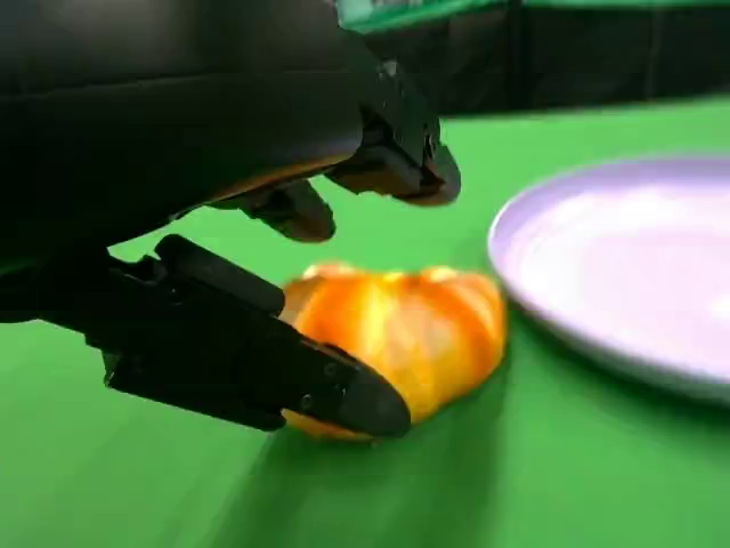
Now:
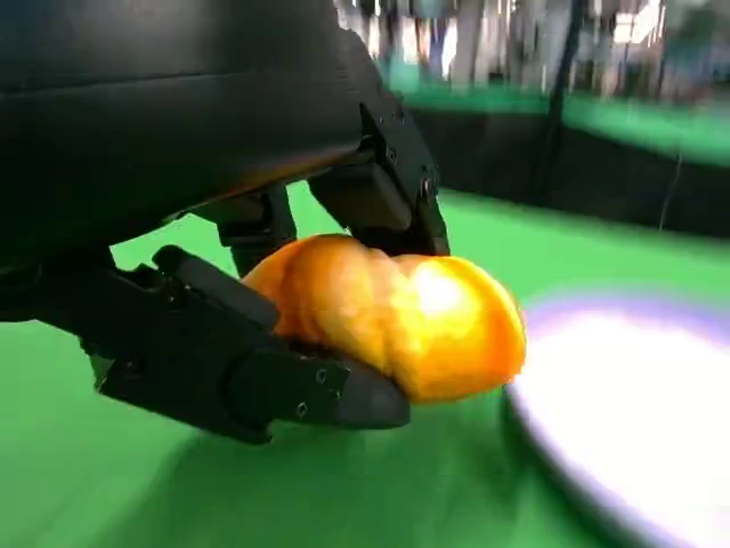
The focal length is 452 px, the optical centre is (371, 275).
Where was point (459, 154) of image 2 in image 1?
[429, 67]
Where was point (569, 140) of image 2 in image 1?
[537, 21]
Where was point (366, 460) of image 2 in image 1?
hidden
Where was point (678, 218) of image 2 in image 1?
[664, 72]
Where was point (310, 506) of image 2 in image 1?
hidden
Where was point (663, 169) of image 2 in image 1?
[639, 24]
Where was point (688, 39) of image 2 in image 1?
out of view
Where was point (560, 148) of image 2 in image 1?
[529, 32]
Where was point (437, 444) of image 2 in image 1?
hidden
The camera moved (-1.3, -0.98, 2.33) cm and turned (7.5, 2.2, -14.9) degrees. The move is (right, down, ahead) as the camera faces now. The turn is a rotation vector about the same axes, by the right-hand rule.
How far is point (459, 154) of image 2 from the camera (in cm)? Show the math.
In image 1: (429, 67)
Lens distortion: small
With the camera's turn undone = (429, 67) rotated by (-7.5, -2.2, 14.9) degrees = (451, 154)
Disparity in x = 451 - 459 = -8 px, too small to triangulate
Depth ~ 107.4 cm
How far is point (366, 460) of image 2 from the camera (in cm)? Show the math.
In image 1: hidden, so can't triangulate
Depth ~ 17.0 cm
